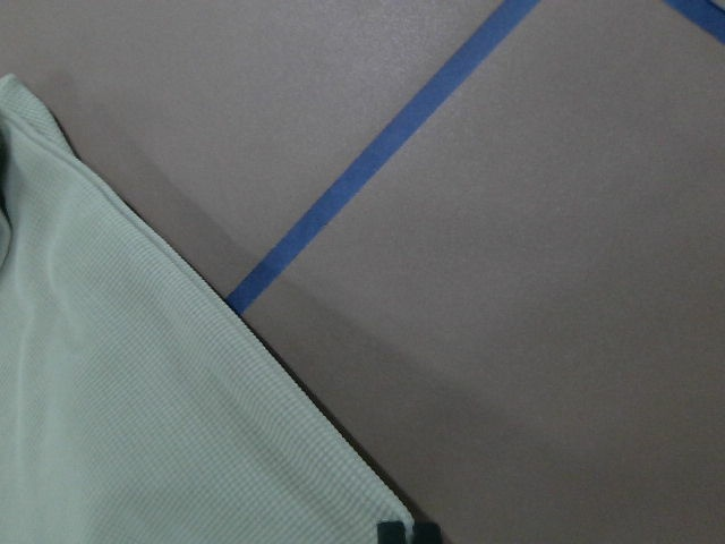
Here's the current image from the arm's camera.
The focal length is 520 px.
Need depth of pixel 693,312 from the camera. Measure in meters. 0.163 meters.
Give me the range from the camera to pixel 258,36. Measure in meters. 0.227 meters.
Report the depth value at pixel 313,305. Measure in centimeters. 20.7 centimeters.
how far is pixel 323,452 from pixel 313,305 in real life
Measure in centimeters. 5.5 centimeters.
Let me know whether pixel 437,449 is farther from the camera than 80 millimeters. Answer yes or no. Yes.
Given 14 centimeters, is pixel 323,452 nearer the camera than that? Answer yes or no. No.
